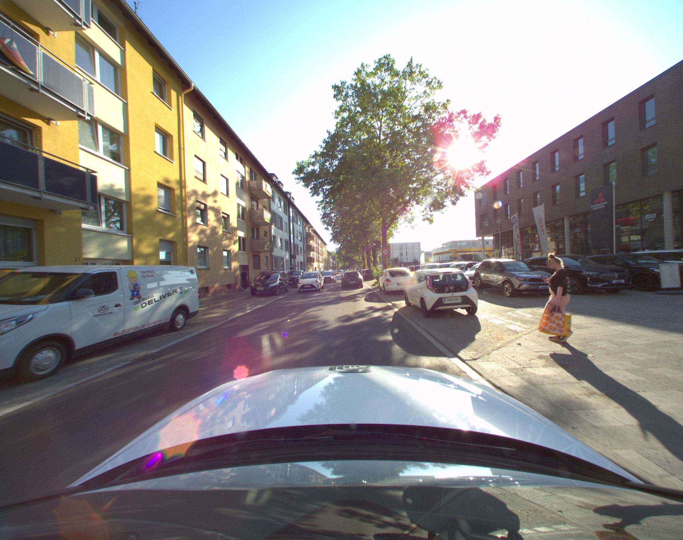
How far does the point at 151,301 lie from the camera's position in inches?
255

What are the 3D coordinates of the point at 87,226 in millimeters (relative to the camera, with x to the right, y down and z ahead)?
(-9404, -1490, 9273)

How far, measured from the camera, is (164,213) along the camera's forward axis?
13.2 metres

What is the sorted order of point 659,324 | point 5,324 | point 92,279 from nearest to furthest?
point 5,324 → point 92,279 → point 659,324

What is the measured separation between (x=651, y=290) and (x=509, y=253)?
24.4 meters

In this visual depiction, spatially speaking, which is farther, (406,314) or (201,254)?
(201,254)

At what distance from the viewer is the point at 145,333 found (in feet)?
21.1

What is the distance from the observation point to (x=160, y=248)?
12.9m

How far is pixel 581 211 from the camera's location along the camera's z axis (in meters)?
22.2

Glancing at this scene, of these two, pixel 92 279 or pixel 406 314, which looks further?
pixel 406 314

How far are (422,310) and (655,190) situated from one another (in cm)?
2086

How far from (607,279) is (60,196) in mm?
18586

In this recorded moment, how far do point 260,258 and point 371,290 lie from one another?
13731 millimetres

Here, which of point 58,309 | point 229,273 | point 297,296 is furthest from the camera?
point 229,273

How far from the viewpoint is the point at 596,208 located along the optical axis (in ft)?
54.7

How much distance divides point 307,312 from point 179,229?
31.0ft

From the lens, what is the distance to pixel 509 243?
3348 centimetres

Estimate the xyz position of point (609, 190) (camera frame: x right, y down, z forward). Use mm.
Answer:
(16363, -4814, 15918)

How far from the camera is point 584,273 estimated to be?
34.5 feet

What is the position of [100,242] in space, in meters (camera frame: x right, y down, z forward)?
(-9.21, -0.94, 9.58)

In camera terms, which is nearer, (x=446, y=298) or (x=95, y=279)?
(x=95, y=279)

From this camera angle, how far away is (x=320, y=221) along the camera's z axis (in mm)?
32921

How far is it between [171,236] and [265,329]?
32.1 feet
